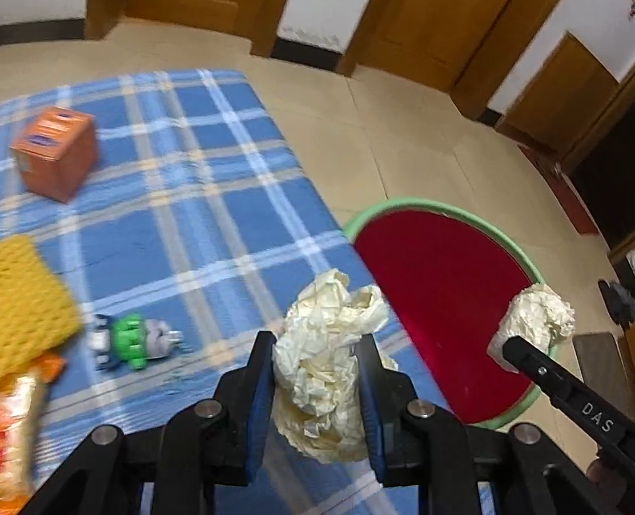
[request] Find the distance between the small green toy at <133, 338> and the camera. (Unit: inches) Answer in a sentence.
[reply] It's 6.0 inches away.
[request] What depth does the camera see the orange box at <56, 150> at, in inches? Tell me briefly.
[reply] Approximately 6.5 inches.
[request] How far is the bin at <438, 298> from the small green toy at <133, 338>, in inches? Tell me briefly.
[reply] Around 15.6 inches.
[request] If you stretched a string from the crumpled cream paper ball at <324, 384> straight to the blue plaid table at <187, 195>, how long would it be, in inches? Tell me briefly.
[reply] Roughly 7.1 inches.
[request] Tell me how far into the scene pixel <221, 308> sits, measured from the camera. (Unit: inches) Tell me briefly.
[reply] Looks like 7.7 inches.
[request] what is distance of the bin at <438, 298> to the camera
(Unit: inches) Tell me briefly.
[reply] Approximately 17.9 inches.
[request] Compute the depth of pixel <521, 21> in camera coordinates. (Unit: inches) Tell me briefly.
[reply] 56.3 inches.
